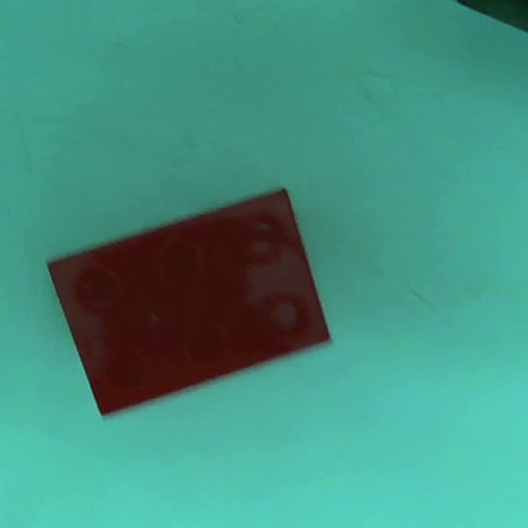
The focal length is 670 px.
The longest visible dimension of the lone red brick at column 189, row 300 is 4.7 cm.
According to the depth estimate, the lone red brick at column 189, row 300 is 12.7 cm from the camera.
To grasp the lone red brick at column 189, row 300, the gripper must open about 3.1 cm.
